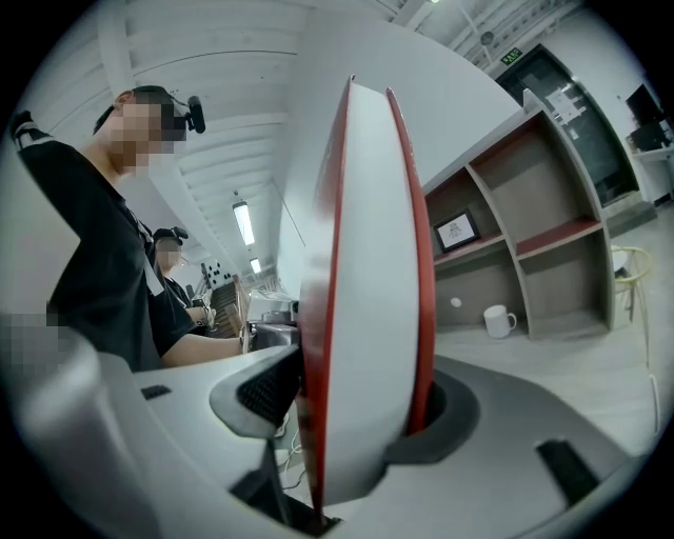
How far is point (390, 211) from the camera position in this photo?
0.06 metres

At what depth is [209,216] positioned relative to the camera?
199.1 cm

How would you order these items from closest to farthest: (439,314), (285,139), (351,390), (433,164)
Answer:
1. (351,390)
2. (433,164)
3. (439,314)
4. (285,139)

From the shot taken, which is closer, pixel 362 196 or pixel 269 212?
pixel 362 196

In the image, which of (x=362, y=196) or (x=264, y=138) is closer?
(x=362, y=196)

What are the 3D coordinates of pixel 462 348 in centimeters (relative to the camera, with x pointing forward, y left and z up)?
(47.9, -47.3, -30.1)

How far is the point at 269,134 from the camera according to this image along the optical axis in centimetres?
136.5

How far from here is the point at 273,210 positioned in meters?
2.59

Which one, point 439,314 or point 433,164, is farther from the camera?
point 439,314

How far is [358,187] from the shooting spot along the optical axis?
0.217ft

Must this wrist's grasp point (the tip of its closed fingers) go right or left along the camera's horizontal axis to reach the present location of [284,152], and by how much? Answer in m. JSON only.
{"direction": "left", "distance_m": 0.568}

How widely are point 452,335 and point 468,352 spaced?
152mm

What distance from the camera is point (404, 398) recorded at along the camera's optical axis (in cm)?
5.1

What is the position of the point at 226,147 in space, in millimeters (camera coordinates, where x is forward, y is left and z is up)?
(1245, 1199, 1314)

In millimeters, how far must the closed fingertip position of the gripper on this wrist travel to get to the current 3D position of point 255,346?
137

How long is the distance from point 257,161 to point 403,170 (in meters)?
2.31

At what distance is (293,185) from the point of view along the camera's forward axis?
1585mm

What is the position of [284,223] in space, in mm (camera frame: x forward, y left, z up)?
(2328, 829, 716)

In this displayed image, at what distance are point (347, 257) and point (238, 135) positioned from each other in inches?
81.77

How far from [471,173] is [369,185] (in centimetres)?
46.0

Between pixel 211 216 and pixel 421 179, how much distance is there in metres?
2.80

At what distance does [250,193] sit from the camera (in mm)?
2083

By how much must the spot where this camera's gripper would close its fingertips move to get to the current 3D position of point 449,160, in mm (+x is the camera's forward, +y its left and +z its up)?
(319, -394, 438)

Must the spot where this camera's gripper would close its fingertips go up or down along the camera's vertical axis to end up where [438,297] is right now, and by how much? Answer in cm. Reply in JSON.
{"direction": "down", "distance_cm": 7.6}

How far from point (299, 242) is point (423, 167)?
5.950 ft

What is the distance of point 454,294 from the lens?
1.993ft

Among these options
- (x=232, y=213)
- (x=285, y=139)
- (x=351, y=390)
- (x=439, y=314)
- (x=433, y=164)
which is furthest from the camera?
(x=232, y=213)
